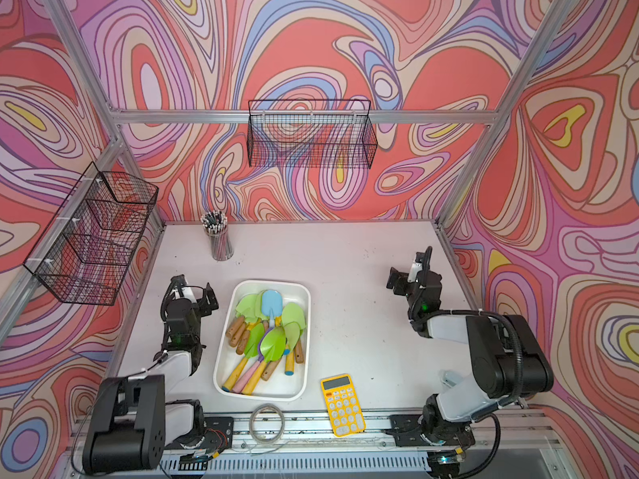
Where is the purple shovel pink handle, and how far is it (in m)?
(239, 386), 0.800 m
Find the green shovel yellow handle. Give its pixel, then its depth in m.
(272, 346), 0.850 m
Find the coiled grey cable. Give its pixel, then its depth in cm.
(253, 412), 76.5 cm
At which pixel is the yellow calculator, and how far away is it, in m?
(346, 416), 0.771 m
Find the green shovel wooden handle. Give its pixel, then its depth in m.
(249, 309), 0.946 m
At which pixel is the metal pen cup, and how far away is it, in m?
(214, 222), 0.973 m
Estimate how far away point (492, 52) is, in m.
0.799
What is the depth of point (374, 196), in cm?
117.3
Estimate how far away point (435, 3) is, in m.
0.725
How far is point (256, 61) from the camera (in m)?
0.821
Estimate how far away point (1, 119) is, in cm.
57.7
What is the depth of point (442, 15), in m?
0.743
